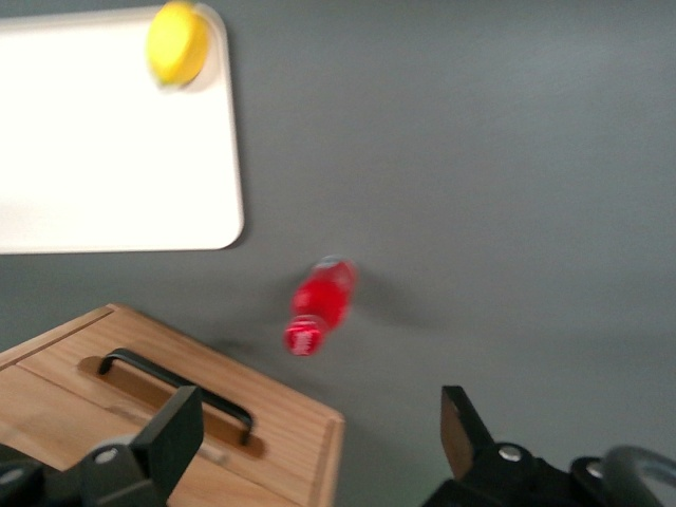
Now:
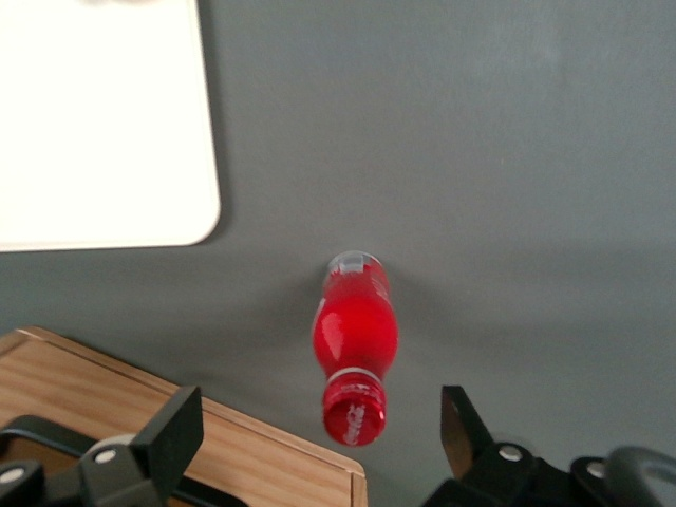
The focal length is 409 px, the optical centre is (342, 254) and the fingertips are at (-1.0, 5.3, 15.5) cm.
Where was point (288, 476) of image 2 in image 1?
[283, 412]
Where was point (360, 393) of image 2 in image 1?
[306, 325]
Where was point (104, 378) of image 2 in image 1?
[163, 338]
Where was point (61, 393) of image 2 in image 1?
[137, 344]
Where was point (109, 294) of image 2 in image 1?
[166, 281]
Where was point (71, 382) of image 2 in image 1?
[142, 338]
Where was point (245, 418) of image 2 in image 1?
[256, 374]
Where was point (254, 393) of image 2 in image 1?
[263, 356]
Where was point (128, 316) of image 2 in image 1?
[178, 297]
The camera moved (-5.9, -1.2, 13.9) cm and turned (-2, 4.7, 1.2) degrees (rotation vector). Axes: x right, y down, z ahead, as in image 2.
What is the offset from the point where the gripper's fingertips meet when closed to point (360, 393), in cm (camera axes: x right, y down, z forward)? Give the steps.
Same point in image 1: (306, 325)
Lens distortion: small
Corrected for the turn = (306, 325) rotated by (2, -4.7, -1.2) degrees = (274, 312)
Shift in x = 274 − 360 = -86 px
Pixels from centre = 274 − 342 = -68 px
Depth = (focal length × move right − pixels from centre × move ahead) / shift = (409 × (-5.9) − (-68) × 13.9) / (-86) = (-2413.1 − (-945.2)) / (-86) = -1467.9 / (-86) = 17.1 cm
Right of the camera = (x − centre x) × depth / focal length = (360 − 342) × 17.1 / 409 = 0.8 cm
Down from the camera = (y − centre y) × depth / focal length = (393 − 254) × 17.1 / 409 = 5.8 cm
From the fingertips = (right, down, depth) − fingertips = (0.8, 5.8, 17.1) − (-1.0, 5.3, 15.5) = (1.8, 0.5, 1.6) cm
Between the fingers? maybe
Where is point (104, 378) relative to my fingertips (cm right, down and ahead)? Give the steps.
Same point in image 1: (163, 338)
Lens distortion: small
Corrected for the turn = (163, 338) rotated by (2, -4.7, -1.2) degrees = (125, 330)
Shift in y = 330 − 378 = -48 px
Pixels from centre = 330 − 254 = 76 px
Depth = (focal length × move down − pixels from centre × move ahead) / shift = (409 × (-1.2) − 76 × 13.9) / (-48) = (-490.8 − 1056.4) / (-48) = -1547.2 / (-48) = 32.2 cm
Right of the camera ≈ -19.0 cm
Down from the camera ≈ 10.0 cm
From the fingertips = (right, down, depth) − fingertips = (-19.0, 10.0, 32.2) − (-1.0, 5.3, 15.5) = (-18.0, 4.7, 16.7) cm
Between the fingers? no
